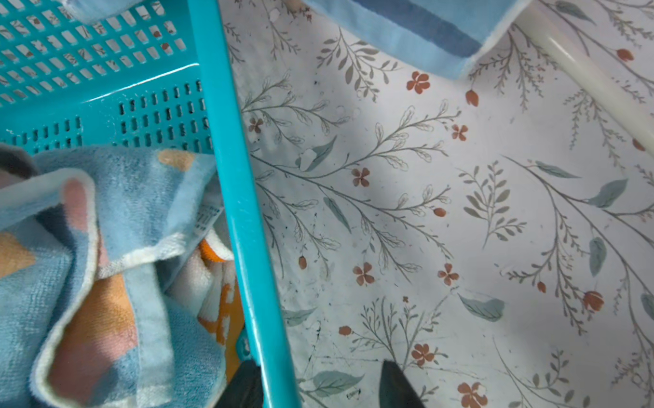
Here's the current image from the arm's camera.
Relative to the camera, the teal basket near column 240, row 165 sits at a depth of 0.123 m.
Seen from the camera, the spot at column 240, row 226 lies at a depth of 0.118 m.
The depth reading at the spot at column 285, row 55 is 0.250 m.
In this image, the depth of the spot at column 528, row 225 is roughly 0.219 m.
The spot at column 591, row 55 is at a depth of 0.236 m.
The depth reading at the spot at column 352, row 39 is 0.249 m.
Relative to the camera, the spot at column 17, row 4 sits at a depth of 0.185 m.
